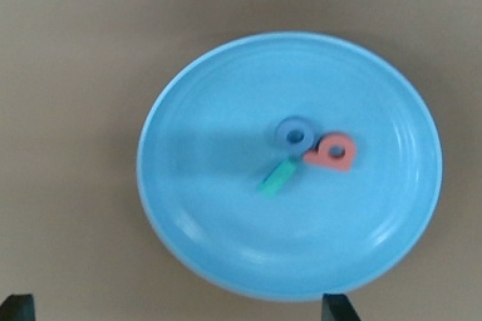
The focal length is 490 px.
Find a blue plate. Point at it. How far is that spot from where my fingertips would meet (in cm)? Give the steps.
Where the fingertips would meet: at (180, 304), depth ~ 16.4 cm
Blue plate: at (334, 228), depth ~ 34.8 cm
Ahead = object depth - fingertip depth = 34.8 - 16.4 = 18.4 cm
Right of the fingertips ~ 9.9 cm
Down from the fingertips ~ 1.5 cm
Straight-line distance = sqrt(ahead**2 + right**2 + down**2) = sqrt(18.4**2 + 9.9**2 + 1.5**2) = 20.9 cm
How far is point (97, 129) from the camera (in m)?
0.349
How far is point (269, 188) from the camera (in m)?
0.339
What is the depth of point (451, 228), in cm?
34.7
